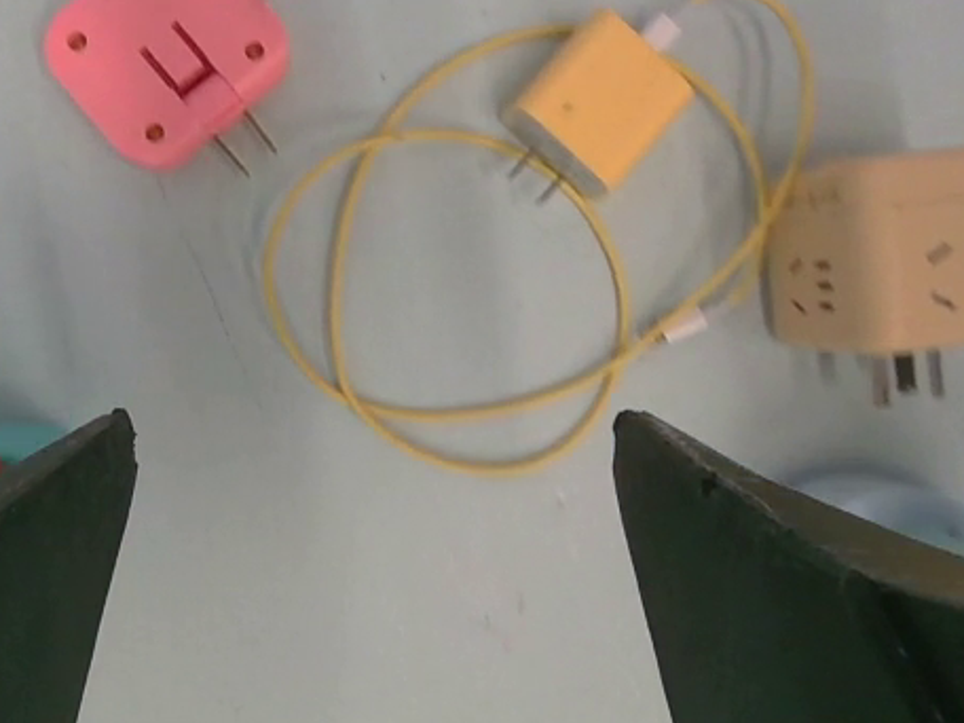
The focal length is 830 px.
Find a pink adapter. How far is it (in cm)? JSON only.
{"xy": [165, 51], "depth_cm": 25.3}
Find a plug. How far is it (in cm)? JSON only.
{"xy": [903, 252], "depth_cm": 23.3}
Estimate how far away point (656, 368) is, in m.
0.286
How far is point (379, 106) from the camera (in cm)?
27.4
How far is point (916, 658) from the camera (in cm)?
6.4
